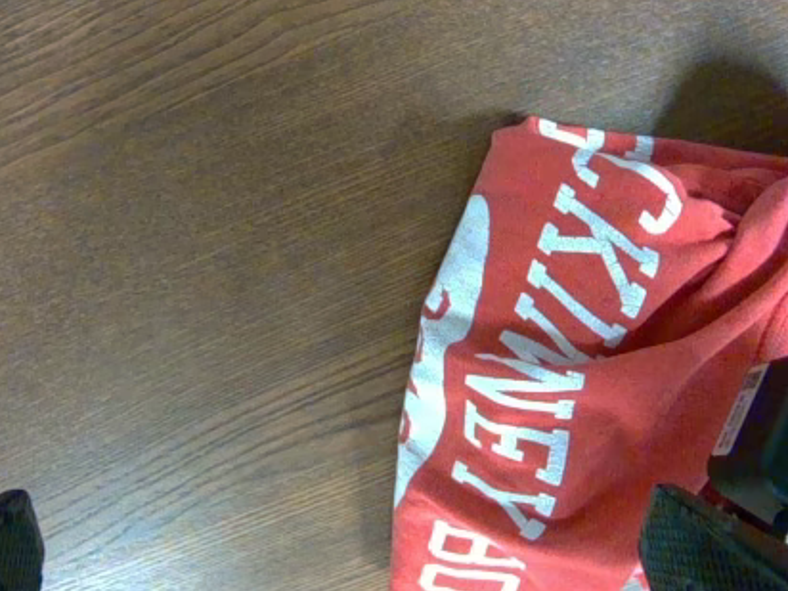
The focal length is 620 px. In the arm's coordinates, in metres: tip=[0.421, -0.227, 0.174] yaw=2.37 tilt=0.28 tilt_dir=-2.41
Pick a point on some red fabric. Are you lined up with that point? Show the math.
Red fabric: at (660, 262)
Where the gripper would land: (336, 307)
Offset right in the image ≈ 0.123 m
Offset up in the image ≈ 0.024 m
Image right, in the arm's axes = (cos(yaw), sin(yaw)) = (cos(2.37), sin(2.37)) = (-0.717, 0.697)
Image up, in the arm's axes = (-sin(yaw), cos(yaw)) = (-0.697, -0.717)
Move = offset right · image right + offset up · image up = 0.123 · (-0.717, 0.697) + 0.024 · (-0.697, -0.717) = (-0.105, 0.069) m
Target = tip + move = (0.421, -0.227) + (-0.105, 0.069) = (0.316, -0.158) m
Distance to move = √((-0.105)² + 0.069²) = 0.126 m
Lined up (within 0.02 m)? 0.126 ≥ 0.02, so no
